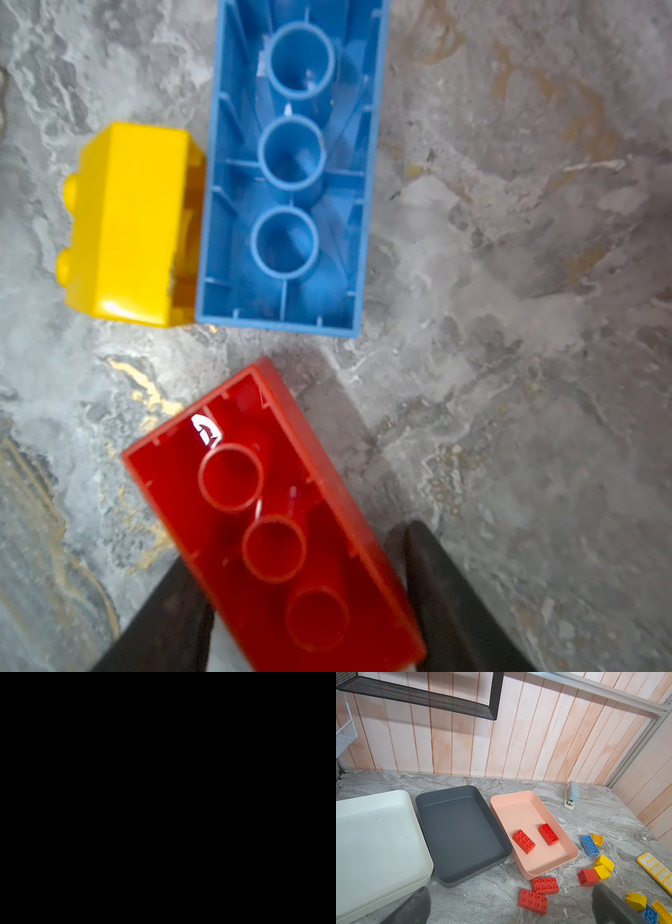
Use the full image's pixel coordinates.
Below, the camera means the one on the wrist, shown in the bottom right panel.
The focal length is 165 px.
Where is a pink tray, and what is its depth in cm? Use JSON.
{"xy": [525, 806], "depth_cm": 60.8}
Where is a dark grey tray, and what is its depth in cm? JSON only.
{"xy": [459, 832], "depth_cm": 46.3}
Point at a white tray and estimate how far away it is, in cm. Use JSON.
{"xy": [357, 852], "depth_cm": 36.5}
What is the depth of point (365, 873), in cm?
34.2
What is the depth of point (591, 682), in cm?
53.9
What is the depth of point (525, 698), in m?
0.57
